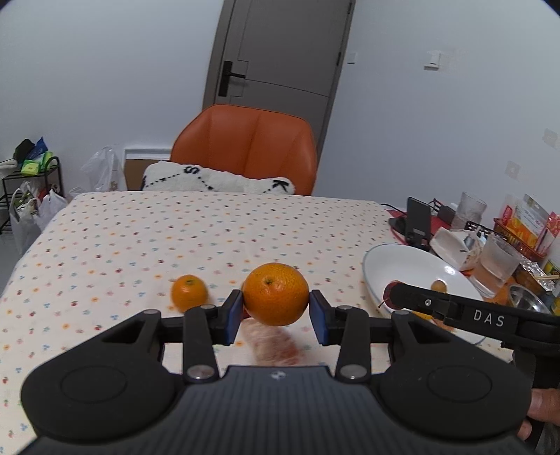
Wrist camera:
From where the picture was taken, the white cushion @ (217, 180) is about 74.2 centimetres away.
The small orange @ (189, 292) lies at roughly 23.2 centimetres from the camera.
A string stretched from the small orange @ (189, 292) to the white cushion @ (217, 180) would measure 56.1 centimetres.
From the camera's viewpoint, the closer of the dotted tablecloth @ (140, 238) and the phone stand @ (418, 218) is the dotted tablecloth.
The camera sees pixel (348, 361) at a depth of 6.6 centimetres.
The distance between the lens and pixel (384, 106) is 120.2 centimetres.
